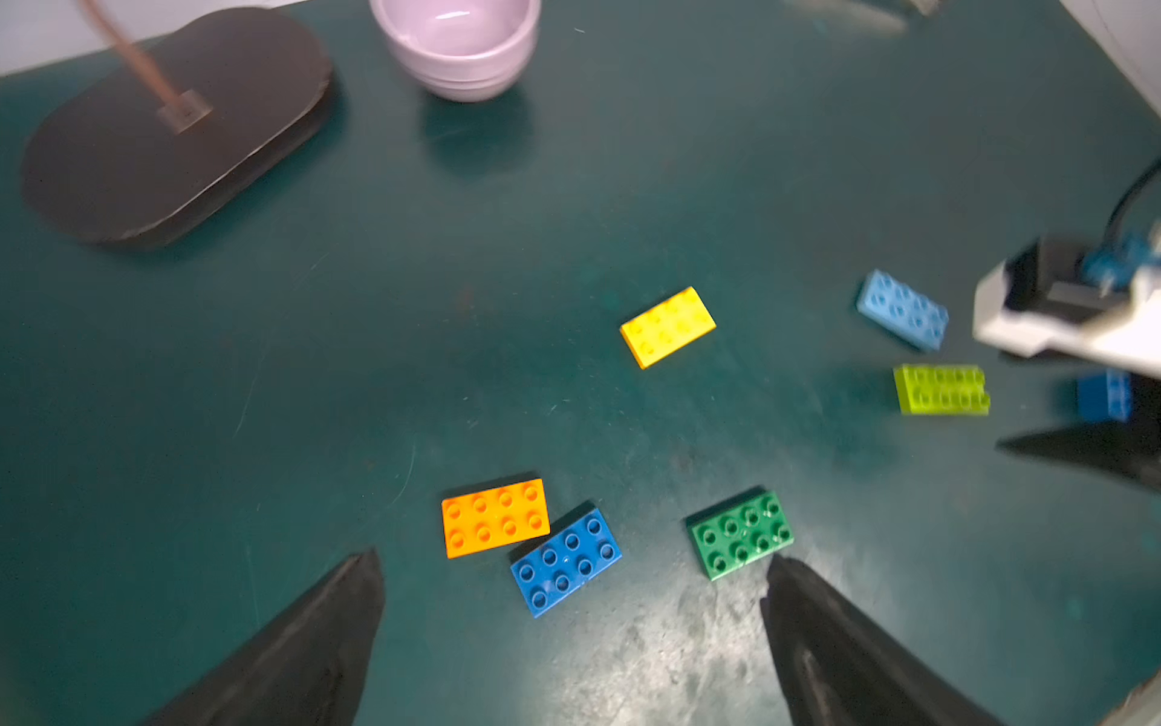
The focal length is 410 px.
To bring the orange brick @ <493, 518> horizontally closer to the light blue brick @ <892, 304>, is moving it rightward in the image the wrong way?
[A] no [B] yes
Answer:
[A]
With only leftward moves allowed in the camera's view, which of the light blue brick @ <892, 304> or the orange brick @ <493, 518> should be moved to close the gap between them?
[A] the light blue brick [B] the orange brick
Answer:
[A]
